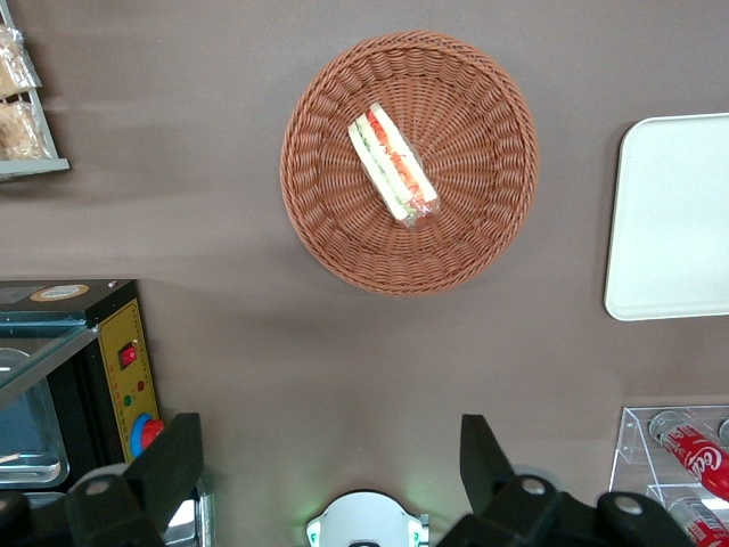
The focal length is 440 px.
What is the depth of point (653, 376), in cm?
64.4
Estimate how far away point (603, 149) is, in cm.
54.8
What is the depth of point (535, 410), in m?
0.660
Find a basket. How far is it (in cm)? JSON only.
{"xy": [329, 251], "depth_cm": 54.1}
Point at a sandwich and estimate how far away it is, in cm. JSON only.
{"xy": [394, 165], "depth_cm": 46.1}
